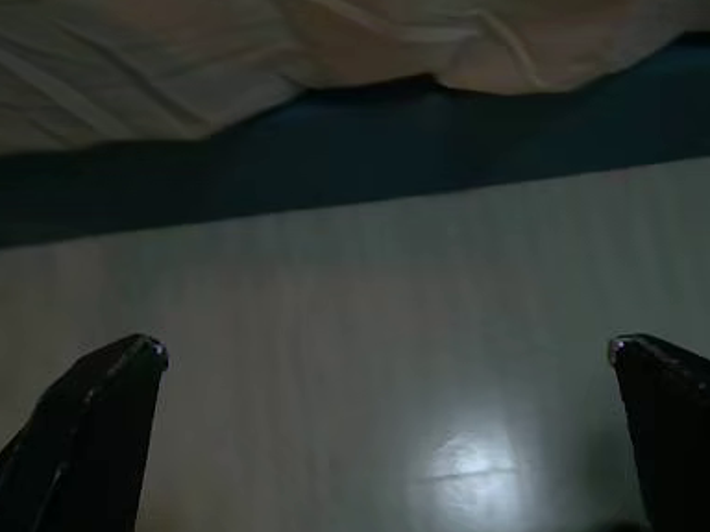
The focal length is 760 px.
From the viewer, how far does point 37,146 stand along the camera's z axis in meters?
0.534

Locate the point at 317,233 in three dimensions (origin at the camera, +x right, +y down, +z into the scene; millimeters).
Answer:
(-38, -32, 735)

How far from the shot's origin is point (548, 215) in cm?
74.9

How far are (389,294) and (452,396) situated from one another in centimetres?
11.1

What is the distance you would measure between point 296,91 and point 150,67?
0.364ft

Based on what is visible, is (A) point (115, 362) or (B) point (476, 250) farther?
(B) point (476, 250)

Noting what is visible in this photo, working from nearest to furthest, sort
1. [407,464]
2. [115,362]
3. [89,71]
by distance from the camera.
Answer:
[115,362]
[89,71]
[407,464]

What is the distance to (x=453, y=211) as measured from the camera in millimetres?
747

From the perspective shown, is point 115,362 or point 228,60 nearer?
point 115,362

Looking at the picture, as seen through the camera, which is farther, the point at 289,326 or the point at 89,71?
the point at 289,326

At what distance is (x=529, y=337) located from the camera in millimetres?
702

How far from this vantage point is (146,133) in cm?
54.6

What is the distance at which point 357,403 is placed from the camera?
674 millimetres

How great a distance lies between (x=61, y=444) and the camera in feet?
0.250

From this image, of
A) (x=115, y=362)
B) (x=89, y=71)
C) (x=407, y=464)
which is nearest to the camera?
(x=115, y=362)

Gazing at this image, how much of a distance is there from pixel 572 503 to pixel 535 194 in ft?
0.972

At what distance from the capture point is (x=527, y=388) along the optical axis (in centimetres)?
68.5

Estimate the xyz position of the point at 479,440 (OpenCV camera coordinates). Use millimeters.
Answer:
(109, 154, 667)

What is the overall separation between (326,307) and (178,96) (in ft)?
0.851

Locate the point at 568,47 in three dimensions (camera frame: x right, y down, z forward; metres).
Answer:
(0.154, -0.159, 0.552)

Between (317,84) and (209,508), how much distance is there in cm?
36.4

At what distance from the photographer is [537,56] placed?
1.839 feet

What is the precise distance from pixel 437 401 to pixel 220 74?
0.344 meters
